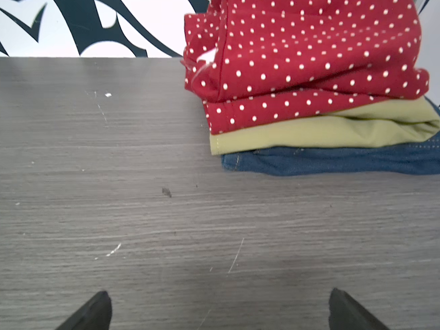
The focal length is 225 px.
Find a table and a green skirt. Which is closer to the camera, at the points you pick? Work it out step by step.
Table: pixel (89, 185), depth: about 20.9 cm
Green skirt: pixel (325, 131), depth: about 18.7 cm
Comparison: 18.7 < 20.9
Closer: green skirt
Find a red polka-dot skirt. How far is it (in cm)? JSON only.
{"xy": [305, 49], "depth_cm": 17.5}
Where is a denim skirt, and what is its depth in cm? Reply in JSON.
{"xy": [350, 161], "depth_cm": 21.0}
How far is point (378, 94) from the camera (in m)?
0.181
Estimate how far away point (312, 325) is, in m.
0.142
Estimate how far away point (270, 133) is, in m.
0.184
